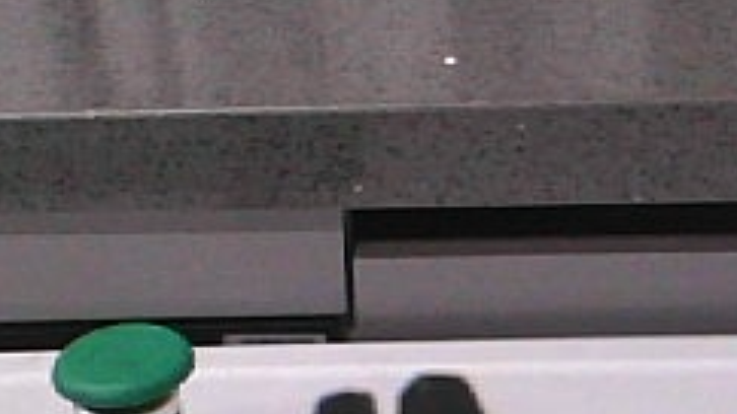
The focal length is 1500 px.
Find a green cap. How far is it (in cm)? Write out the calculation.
Position in the image: (126, 366)
Opposite edges: (56, 366), (193, 366)
Size in the image = 193 − 56 = 137 px
Actual size ≈ 3.8 cm
Depth = focal length × actual size / size in the image = 1500 × 3.8 / 137 = 41.6 cm
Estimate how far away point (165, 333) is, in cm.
42.6
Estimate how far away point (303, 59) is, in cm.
58.9
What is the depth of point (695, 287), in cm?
56.3
